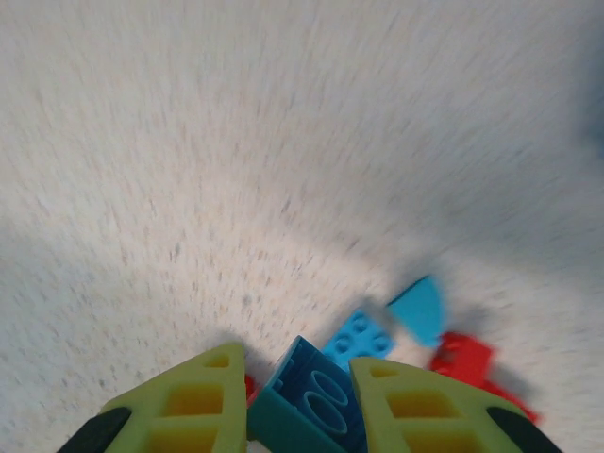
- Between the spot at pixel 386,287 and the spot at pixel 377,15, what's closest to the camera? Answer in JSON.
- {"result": "spot at pixel 386,287"}
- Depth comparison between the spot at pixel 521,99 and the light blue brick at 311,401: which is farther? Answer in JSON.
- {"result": "spot at pixel 521,99"}
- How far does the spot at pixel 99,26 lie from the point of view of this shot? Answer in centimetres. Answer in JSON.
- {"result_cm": 32.1}
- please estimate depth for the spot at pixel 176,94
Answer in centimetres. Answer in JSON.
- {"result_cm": 29.7}
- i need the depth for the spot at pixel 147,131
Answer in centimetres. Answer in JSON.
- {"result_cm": 29.3}
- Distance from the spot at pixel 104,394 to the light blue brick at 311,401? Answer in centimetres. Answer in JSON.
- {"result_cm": 23.2}
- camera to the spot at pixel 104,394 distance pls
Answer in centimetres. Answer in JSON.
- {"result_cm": 25.3}
